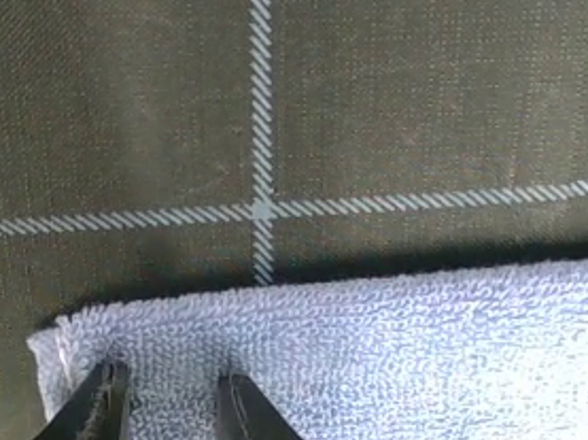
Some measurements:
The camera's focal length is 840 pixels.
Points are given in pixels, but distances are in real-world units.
Q: I want to know how far the spot at 11,41 is from the spot at 516,52.
A: 0.081 m
Q: Judging from the image, how far is the spot at 478,407 from the spot at 512,58?
A: 0.062 m
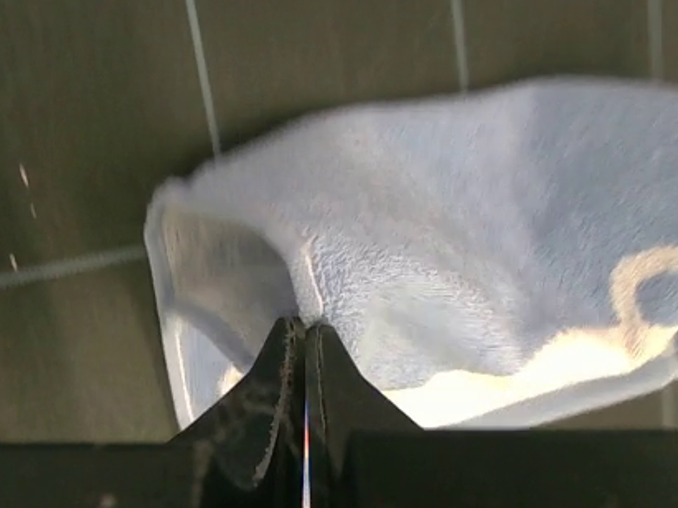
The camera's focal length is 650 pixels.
Q: I want to know how far the spot at 309,376 is from the spot at 5,332.
A: 0.167 m
Q: Judging from the image, how far is the spot at 61,381 from the spot at 248,147?
A: 0.113 m
